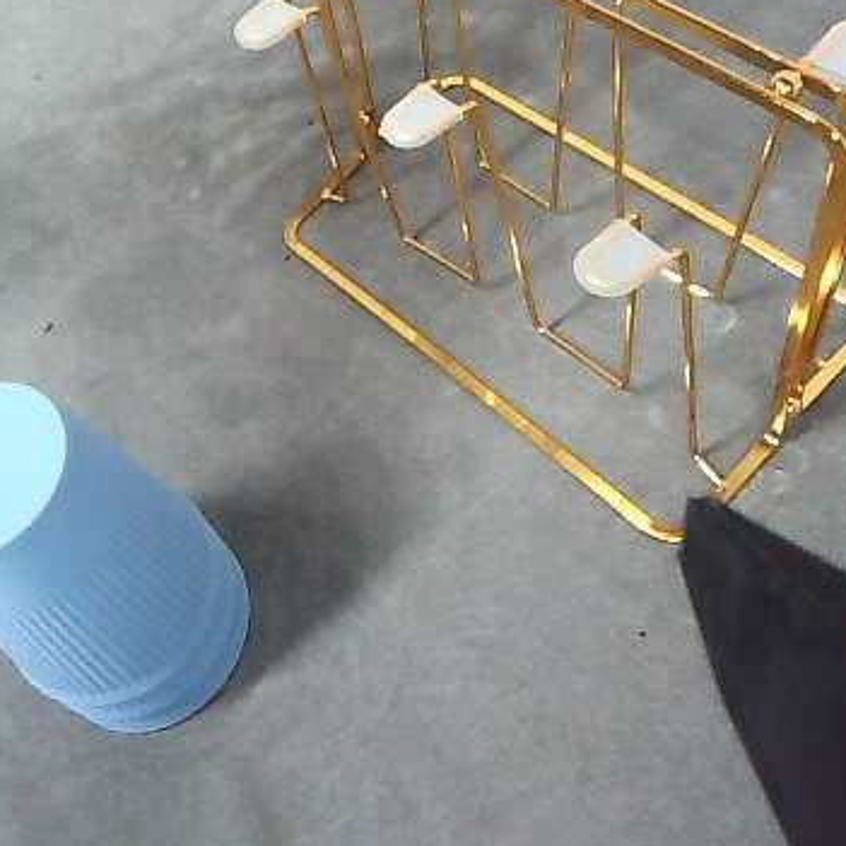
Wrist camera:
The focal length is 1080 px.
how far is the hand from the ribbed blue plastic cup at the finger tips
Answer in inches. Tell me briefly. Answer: I'd put it at 9 in.
